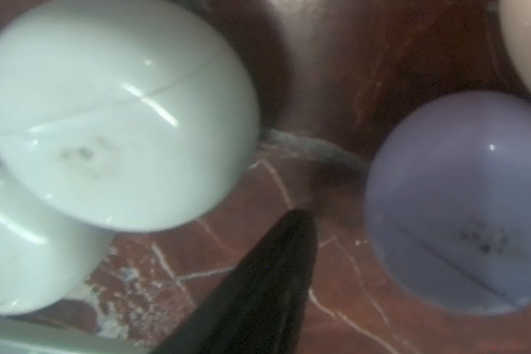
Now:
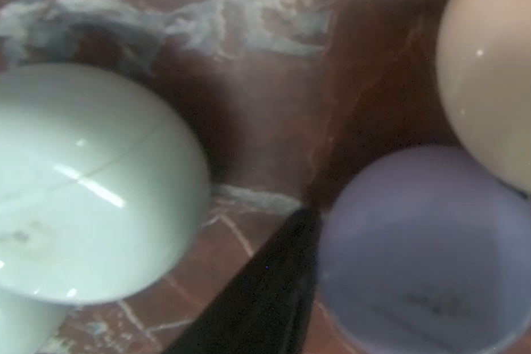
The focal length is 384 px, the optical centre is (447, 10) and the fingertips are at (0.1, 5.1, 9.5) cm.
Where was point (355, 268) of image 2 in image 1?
[406, 204]
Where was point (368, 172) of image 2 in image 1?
[418, 114]
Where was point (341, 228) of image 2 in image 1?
[391, 166]
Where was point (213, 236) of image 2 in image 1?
[253, 182]
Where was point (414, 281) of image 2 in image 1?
[465, 216]
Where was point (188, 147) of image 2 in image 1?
[243, 82]
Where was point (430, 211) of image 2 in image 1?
[484, 146]
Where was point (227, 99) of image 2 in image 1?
[281, 38]
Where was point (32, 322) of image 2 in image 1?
[76, 253]
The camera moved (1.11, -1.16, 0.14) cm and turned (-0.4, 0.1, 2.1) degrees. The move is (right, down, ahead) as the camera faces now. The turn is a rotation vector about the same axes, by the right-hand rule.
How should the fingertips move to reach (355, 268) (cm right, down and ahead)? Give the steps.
Match in image 1: (406, 204)
Lens distortion: small
Corrected for the turn = (406, 204) rotated by (0.4, -0.1, -2.1) degrees = (413, 202)
Shift in y = 202 - 268 = -66 px
Pixels from centre = 202 - 10 = 192 px
Depth = (focal length * move down - pixels from centre * move ahead) / shift = (384 * (-1.16) - 192 * 0.14) / (-66) = (-445.44 - 26.88) / (-66) = -472.32 / (-66) = 7.2 cm
Right of the camera ~ -1.7 cm
Down from the camera ~ 4.5 cm
From the fingertips = (right, down, depth) - fingertips = (-1.7, 4.5, 7.2) - (0.1, 5.1, 9.5) = (-1.8, -0.6, -2.3) cm
Is that point where the fingertips would close? maybe
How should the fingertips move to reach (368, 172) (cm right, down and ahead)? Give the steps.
Match in image 1: (418, 114)
Lens distortion: small
Corrected for the turn = (418, 114) rotated by (0.4, -0.1, -2.1) degrees = (421, 112)
Shift in y = 112 - 172 = -60 px
Pixels from centre = 112 - 10 = 102 px
Depth = (focal length * move down - pixels from centre * move ahead) / shift = (384 * (-1.16) - 102 * 0.14) / (-60) = (-445.44 - 14.28) / (-60) = -459.72 / (-60) = 7.7 cm
Right of the camera ~ -1.6 cm
Down from the camera ~ 3.0 cm
From the fingertips = (right, down, depth) - fingertips = (-1.6, 3.0, 7.7) - (0.1, 5.1, 9.5) = (-1.7, -2.1, -1.8) cm
Is that point where the fingertips would close? no
